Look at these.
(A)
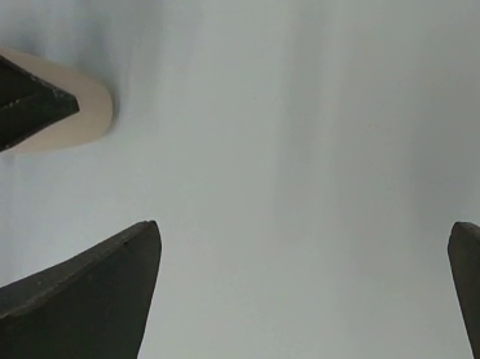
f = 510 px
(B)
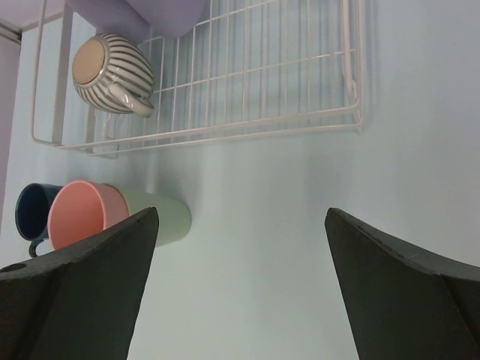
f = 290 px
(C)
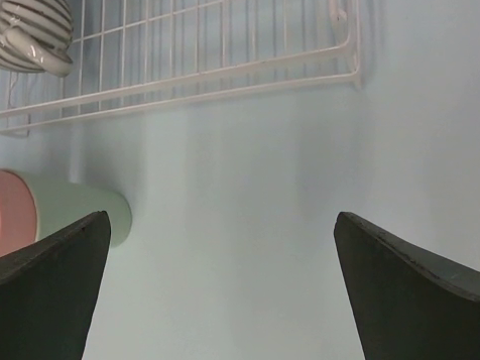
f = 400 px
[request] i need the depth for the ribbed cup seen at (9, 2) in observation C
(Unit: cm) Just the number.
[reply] 32.8
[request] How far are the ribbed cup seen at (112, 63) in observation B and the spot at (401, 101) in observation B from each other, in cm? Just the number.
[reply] 33.8
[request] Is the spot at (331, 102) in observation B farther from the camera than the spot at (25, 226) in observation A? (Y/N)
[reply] N
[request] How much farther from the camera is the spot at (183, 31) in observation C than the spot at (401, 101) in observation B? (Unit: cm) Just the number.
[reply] 7.6
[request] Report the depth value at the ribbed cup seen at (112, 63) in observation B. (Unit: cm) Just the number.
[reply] 35.6
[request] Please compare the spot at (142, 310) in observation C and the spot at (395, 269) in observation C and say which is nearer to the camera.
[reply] spot at (395, 269) in observation C
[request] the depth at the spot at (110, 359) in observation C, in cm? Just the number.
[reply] 40.0
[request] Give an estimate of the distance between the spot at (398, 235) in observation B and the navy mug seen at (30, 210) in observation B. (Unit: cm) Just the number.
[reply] 53.9
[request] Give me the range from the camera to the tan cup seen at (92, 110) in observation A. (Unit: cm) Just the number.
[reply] 41.7
